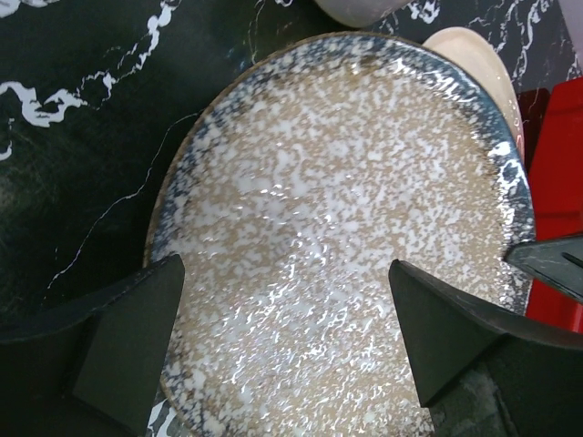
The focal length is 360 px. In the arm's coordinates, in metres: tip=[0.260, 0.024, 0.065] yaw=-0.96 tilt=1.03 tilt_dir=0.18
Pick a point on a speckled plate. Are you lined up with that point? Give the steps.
Speckled plate: pixel (355, 154)
Spot straight below the gripper: (239, 260)
Error right in the picture ~ 0.069 m
Error up in the picture ~ 0.063 m
Picture right, in the arm's axes = (cos(yaw), sin(yaw)) = (cos(-0.96), sin(-0.96)) = (0.574, -0.819)
Picture up, in the arm's axes = (-sin(yaw), cos(yaw)) = (0.819, 0.574)
Move = error right * picture right + error up * picture up = 0.069 * (0.574, -0.819) + 0.063 * (0.819, 0.574) = (0.091, -0.020) m
Goal = tip + move = (0.260, 0.024) + (0.091, -0.020) = (0.351, 0.004) m
Distance to move = sqrt(0.091**2 + (-0.020)**2) = 0.093 m
Lined up (within 0.02 m)? 0.093 >= 0.02, so no
